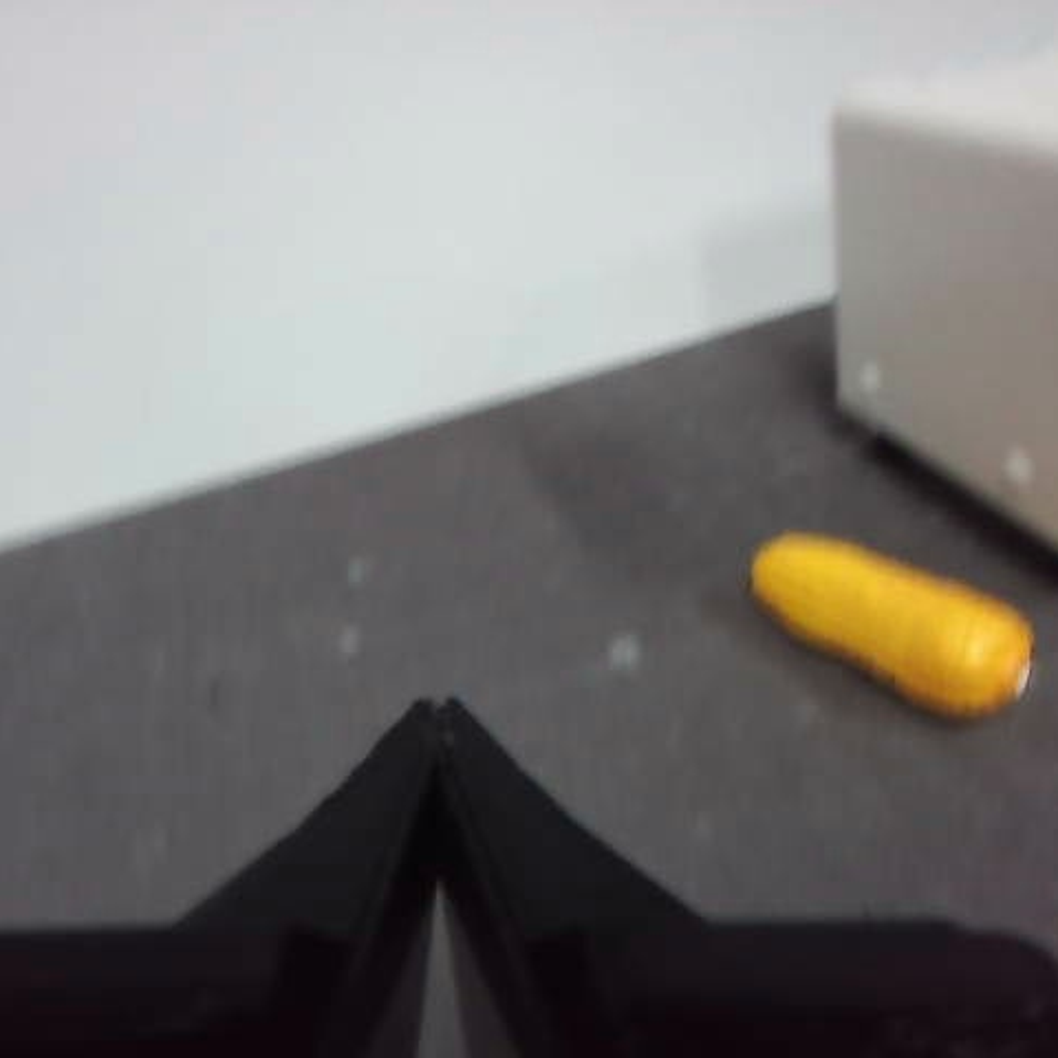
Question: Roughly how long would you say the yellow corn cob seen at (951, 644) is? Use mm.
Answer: Maybe 127 mm.

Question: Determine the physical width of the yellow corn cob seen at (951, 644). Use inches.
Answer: It measures about 1.9 in.

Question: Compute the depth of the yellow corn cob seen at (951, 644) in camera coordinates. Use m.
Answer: 0.386 m or so.

